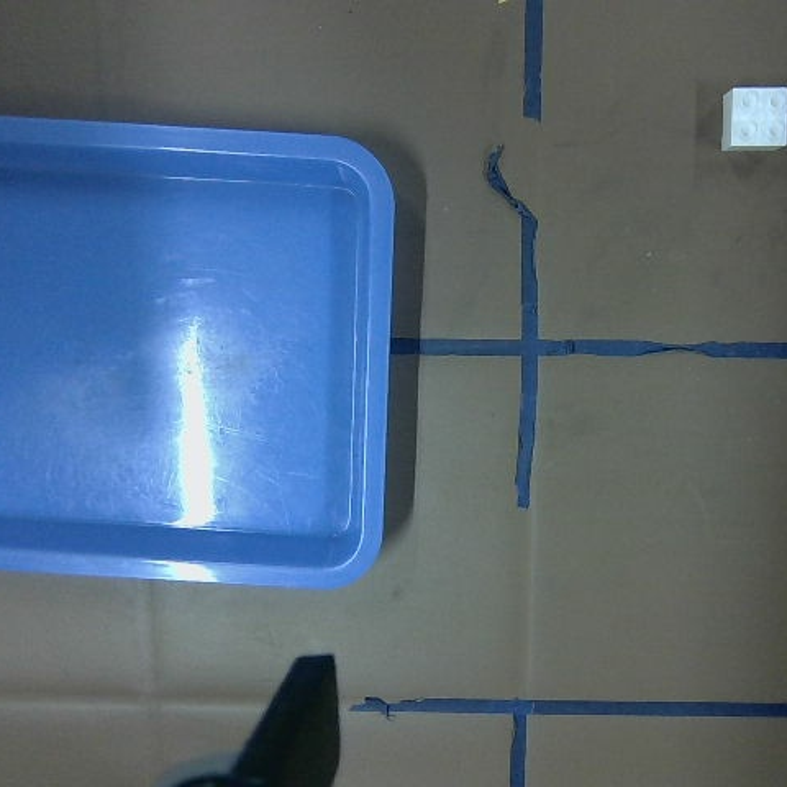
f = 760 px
how far in front of the tool tip is the block at x=755, y=110, along the approach
In mm, please.
288
How should I move, left or right, to get my gripper in line with the block at x=755, y=110?
right
Vertical offset of the block at x=755, y=110 w.r.t. gripper axis, end-effector frame. In mm, please.
185 up
